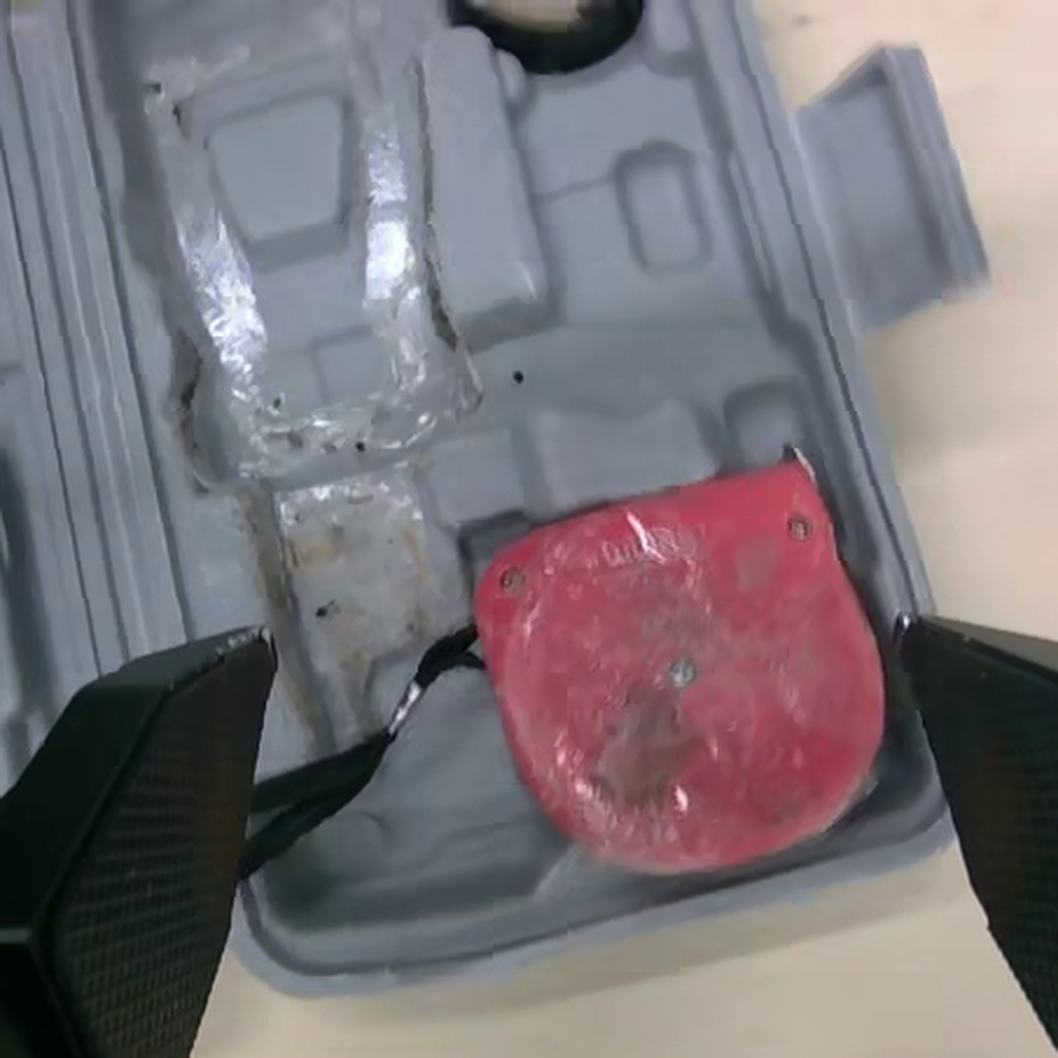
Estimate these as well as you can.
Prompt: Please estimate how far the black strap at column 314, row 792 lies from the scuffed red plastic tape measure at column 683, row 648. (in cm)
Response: 6.3 centimetres

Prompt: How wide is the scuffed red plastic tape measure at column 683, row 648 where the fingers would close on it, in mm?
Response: 59 millimetres

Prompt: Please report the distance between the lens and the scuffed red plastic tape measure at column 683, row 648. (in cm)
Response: 14.5 centimetres

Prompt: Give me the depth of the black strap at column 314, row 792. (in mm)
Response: 147 millimetres

